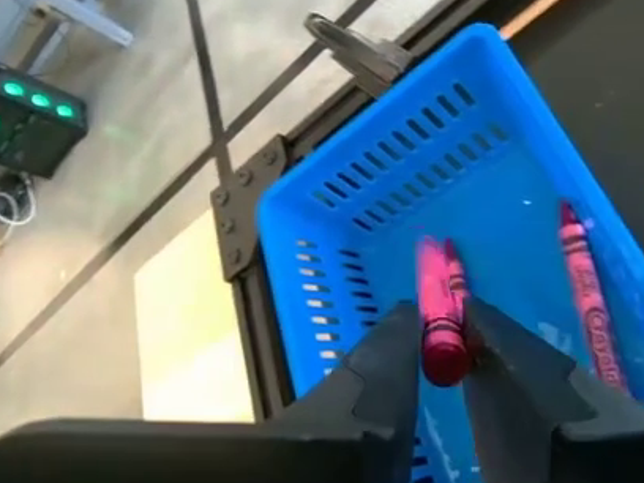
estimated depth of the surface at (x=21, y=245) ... 114.6 inches
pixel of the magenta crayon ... (x=438, y=310)
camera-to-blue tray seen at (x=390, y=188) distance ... 8.6 inches
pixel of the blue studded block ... Not visible
